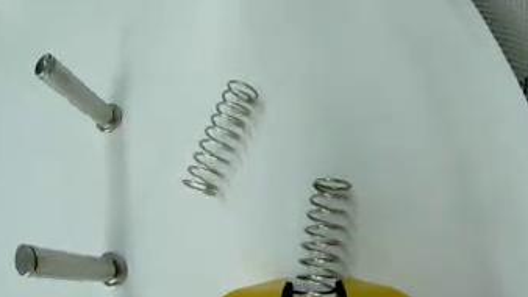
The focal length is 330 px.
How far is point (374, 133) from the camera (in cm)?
14.6
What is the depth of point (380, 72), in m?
0.157
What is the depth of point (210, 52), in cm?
17.0
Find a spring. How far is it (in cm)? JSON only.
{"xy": [325, 227], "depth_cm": 13.1}
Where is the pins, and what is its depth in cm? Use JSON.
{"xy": [71, 264], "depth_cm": 9.7}
